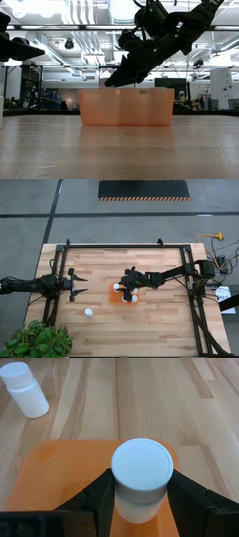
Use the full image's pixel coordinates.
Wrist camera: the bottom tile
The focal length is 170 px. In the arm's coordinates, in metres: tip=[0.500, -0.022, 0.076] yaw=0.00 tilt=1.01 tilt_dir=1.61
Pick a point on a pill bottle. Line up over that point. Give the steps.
Pill bottle: pixel (141, 478)
Spot straight below the gripper: (144, 478)
Error right in the picture ~ -0.002 m
Error up in the picture ~ -0.010 m
Picture right, in the arm's axes = (cos(yaw), sin(yaw)) = (cos(0.00), sin(0.00)) = (1.000, 0.000)
Picture up, in the arm's axes = (-sin(yaw), cos(yaw)) = (0.000, 1.000)
Move = error right * picture right + error up * picture up = -0.002 * (1.000, 0.000) + (-0.010) * (0.000, 1.000) = (-0.002, -0.010) m
New position = tip + move = (0.500, -0.022) + (-0.002, -0.010) = (0.498, -0.032) m
Distance to move = sqrt((-0.002)**2 + (-0.010)**2) = 0.010 m
Lined up before the move (within 0.02 m)? 0.010 < 0.02, so yes
